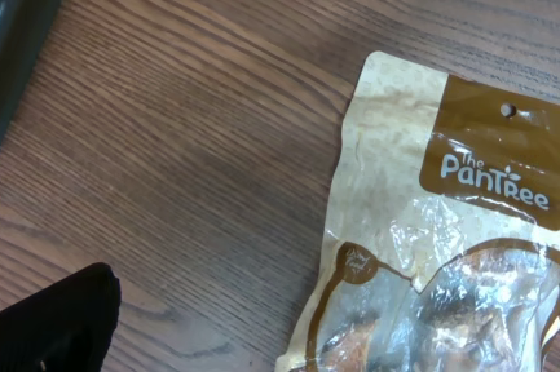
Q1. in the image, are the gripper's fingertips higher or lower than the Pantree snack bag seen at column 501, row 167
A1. In the image, the gripper's fingertips appear lower than the Pantree snack bag seen at column 501, row 167.

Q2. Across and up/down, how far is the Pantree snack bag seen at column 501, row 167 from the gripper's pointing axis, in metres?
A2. It's 0.081 m to the right and 0.028 m down.

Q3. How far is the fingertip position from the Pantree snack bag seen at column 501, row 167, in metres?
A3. Around 0.136 m, I'd say.

